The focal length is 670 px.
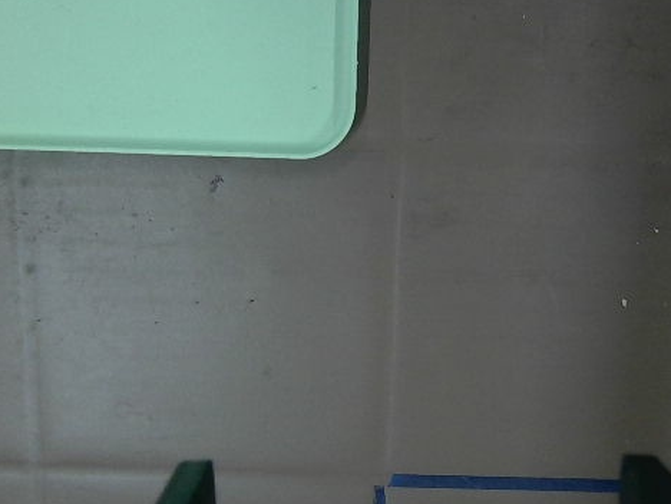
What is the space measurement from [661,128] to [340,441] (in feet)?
0.99

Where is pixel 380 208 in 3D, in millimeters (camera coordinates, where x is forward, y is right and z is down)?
(440, 30, -29)

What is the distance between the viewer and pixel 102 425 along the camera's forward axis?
47.8cm

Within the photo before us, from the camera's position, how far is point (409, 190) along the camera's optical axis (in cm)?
43.6

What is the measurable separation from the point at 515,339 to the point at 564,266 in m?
0.06

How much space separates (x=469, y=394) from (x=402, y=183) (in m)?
0.15

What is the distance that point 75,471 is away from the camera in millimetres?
486

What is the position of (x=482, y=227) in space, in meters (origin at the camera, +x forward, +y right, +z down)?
(0.439, 0.098, -0.016)

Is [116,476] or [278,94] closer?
[278,94]

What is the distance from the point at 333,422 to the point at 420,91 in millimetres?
234

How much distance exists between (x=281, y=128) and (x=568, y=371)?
25.5 centimetres

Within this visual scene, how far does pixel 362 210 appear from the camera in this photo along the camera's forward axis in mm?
440

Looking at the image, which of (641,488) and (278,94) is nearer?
(641,488)

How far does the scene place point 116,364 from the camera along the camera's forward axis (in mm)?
469

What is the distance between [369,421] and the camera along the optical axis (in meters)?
0.47

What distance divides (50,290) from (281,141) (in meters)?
0.19

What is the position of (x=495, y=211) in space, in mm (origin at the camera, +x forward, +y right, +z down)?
(437, 106, -27)

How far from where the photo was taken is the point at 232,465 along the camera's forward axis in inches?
18.90

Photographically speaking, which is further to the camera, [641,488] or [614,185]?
[614,185]

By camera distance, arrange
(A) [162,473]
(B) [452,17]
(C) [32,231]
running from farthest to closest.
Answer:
(A) [162,473] → (C) [32,231] → (B) [452,17]

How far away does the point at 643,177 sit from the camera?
0.43 metres

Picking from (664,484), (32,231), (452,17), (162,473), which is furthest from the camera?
(162,473)

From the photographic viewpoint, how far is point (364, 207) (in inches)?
17.31
